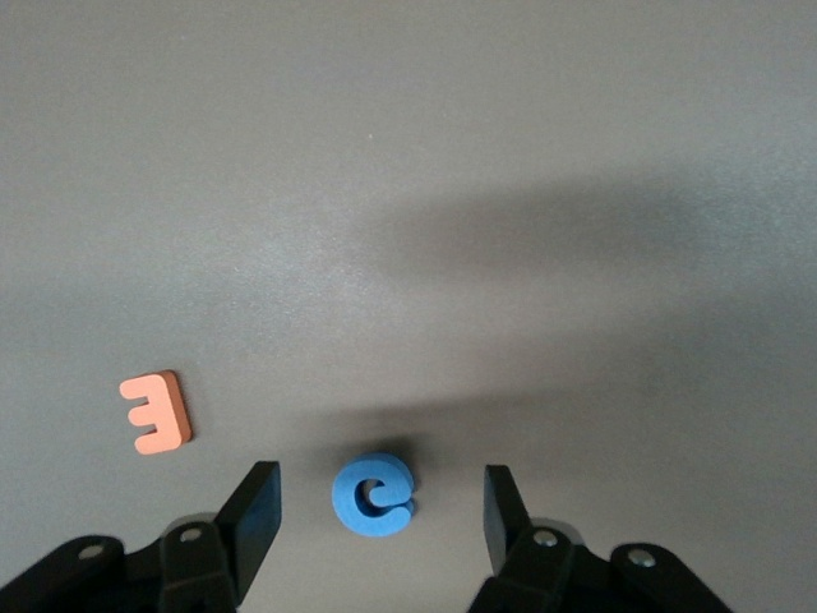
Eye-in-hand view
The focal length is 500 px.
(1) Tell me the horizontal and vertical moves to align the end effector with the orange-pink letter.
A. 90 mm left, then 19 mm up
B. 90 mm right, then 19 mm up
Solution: A
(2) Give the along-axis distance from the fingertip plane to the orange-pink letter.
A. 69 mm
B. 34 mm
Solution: B
